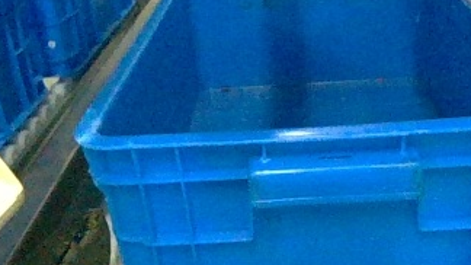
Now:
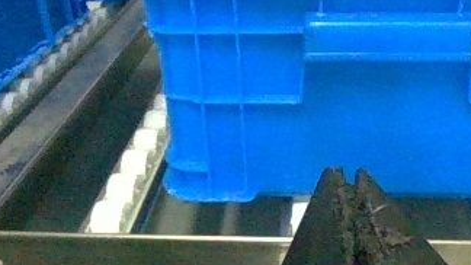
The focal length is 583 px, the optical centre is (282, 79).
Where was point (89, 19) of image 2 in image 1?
[46, 99]
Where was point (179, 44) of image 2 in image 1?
[125, 192]
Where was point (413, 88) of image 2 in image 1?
[363, 220]
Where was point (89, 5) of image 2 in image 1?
[46, 82]
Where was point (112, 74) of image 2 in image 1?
[70, 172]
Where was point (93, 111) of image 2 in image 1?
[51, 218]
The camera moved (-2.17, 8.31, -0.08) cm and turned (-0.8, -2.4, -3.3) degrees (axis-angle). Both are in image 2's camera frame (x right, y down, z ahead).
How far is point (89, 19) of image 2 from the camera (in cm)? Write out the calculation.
Same point in image 1: (46, 99)
Lens distortion: small
With the camera's turn undone = (46, 99) rotated by (0.8, 2.4, 3.3) degrees = (73, 78)
Parallax in y = 78 - 19 = 59 px
Pixels from centre = 78 - 79 = -1 px
Depth = (focal length × move down - pixels from centre × move ahead) / parallax = (583 × 8.31 - (-1) × (-0.08)) / 59 = (4844.73 - 0.08) / 59 = 4844.65 / 59 = 82.1 cm
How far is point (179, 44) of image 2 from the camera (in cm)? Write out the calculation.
Same point in image 1: (125, 192)
Lens distortion: small
With the camera's turn undone = (125, 192) rotated by (0.8, 2.4, 3.3) degrees = (145, 174)
Parallax in y = 174 - 44 = 130 px
Pixels from centre = 174 - 79 = 95 px
Depth = (focal length × move down - pixels from centre × move ahead) / parallax = (583 × 8.31 - 95 × (-0.08)) / 130 = (4844.73 - (-7.6)) / 130 = 4852.33 / 130 = 37.3 cm
